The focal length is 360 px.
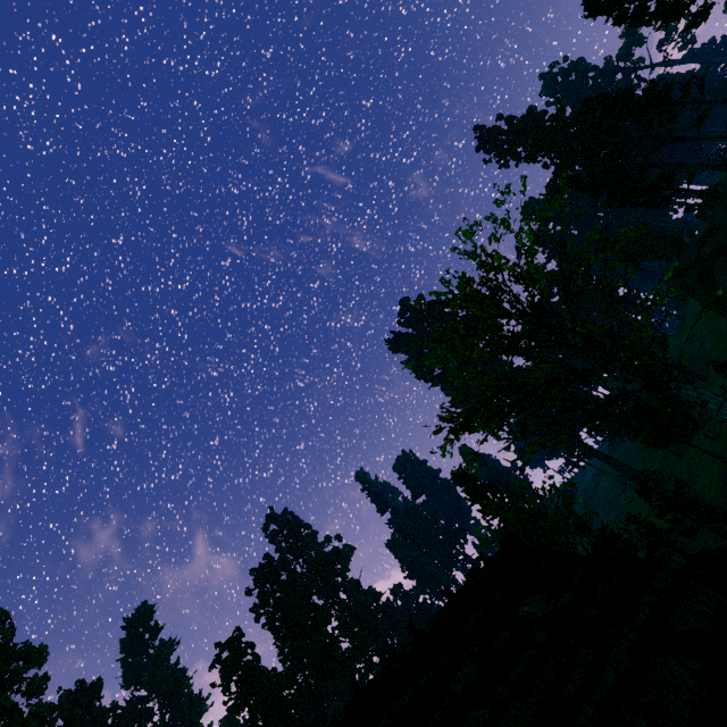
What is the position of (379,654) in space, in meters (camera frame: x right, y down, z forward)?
(3.00, 53.05, 66.19)

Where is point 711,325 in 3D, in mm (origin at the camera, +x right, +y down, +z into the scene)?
(53218, -5817, 55562)

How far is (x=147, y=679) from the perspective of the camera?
75625 millimetres

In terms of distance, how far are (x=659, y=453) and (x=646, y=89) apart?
57390 millimetres

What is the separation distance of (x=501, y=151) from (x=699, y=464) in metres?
59.7

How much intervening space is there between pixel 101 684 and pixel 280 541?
48073 mm

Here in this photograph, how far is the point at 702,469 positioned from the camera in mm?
47344

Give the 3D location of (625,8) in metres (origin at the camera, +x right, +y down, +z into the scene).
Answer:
(25.48, -34.55, 35.38)

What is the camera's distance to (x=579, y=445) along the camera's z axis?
225 ft

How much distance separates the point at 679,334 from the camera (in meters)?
67.1

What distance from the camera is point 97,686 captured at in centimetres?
7756

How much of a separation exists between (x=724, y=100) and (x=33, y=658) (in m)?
100

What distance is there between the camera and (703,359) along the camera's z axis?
5475cm

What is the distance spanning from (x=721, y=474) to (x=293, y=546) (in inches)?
2675

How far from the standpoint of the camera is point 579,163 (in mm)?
60625

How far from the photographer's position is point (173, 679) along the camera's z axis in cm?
7569

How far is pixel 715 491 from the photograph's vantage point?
121ft
